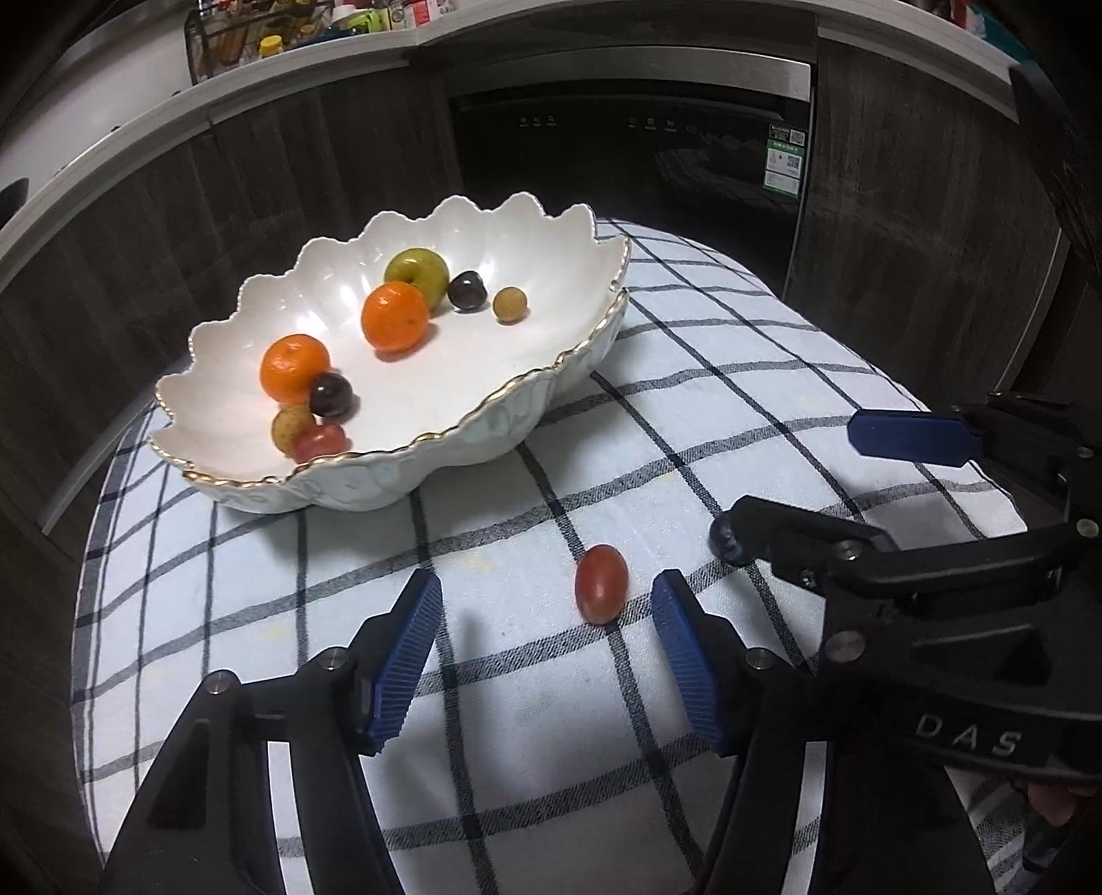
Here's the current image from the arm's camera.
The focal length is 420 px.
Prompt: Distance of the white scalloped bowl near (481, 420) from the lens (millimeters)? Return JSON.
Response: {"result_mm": 126}

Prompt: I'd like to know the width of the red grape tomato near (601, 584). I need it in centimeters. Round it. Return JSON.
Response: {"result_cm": 2}

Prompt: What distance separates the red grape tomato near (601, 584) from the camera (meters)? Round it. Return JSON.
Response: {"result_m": 0.14}

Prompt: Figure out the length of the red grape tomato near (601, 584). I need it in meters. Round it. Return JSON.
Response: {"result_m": 0.03}

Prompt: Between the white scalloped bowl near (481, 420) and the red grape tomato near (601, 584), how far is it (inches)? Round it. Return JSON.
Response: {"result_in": 3}

